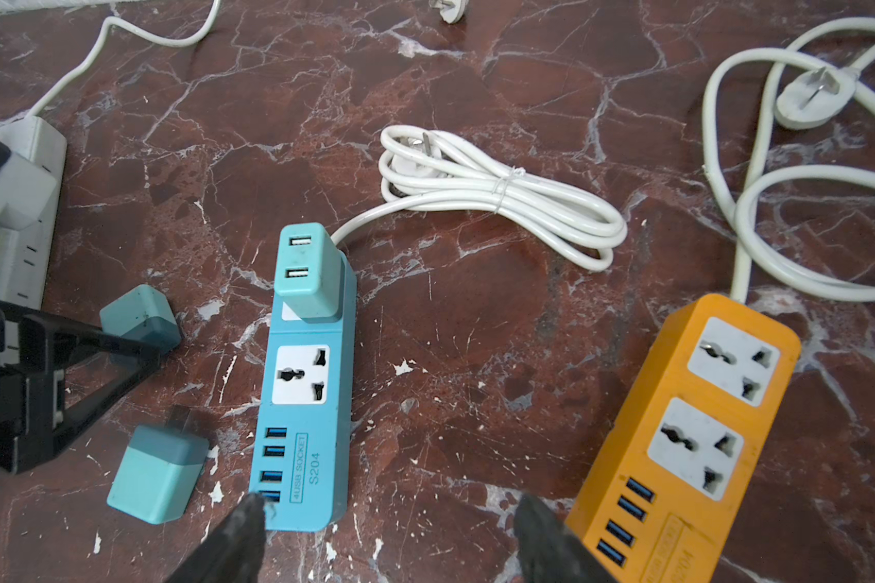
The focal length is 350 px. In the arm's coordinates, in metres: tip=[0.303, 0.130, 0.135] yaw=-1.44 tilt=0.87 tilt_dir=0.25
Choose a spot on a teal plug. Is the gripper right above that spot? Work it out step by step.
Teal plug: at (308, 273)
Going straight down, the gripper lands at: (419, 488)
Offset right in the picture ≈ -0.050 m
Offset up in the picture ≈ 0.098 m
Picture right, in the arm's axes = (cos(yaw), sin(yaw)) = (cos(-1.44), sin(-1.44)) = (0.130, -0.991)
Picture up, in the arm's axes = (-sin(yaw), cos(yaw)) = (0.991, 0.130)
Move = offset right * picture right + offset up * picture up = -0.050 * (0.130, -0.991) + 0.098 * (0.991, 0.130) = (0.091, 0.062) m
Goal = tip + move = (0.303, 0.130) + (0.091, 0.062) = (0.394, 0.192) m
Length of the move = sqrt(0.091^2 + 0.062^2) = 0.110 m
Lined up (within 0.02 m)? 0.110 >= 0.02, so no
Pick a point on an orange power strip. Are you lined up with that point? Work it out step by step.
Orange power strip: at (696, 439)
Going straight down, the gripper lands at: (419, 488)
Offset right in the picture ≈ 0.142 m
Offset up in the picture ≈ 0.024 m
Picture right, in the arm's axes = (cos(yaw), sin(yaw)) = (cos(-1.44), sin(-1.44)) = (0.130, -0.991)
Picture up, in the arm's axes = (-sin(yaw), cos(yaw)) = (0.991, 0.130)
Move = offset right * picture right + offset up * picture up = 0.142 * (0.130, -0.991) + 0.024 * (0.991, 0.130) = (0.042, -0.138) m
Goal = tip + move = (0.303, 0.130) + (0.042, -0.138) = (0.345, -0.008) m
Length of the move = sqrt(0.042^2 + (-0.138)^2) = 0.144 m
Lined up (within 0.02 m)? 0.144 >= 0.02, so no
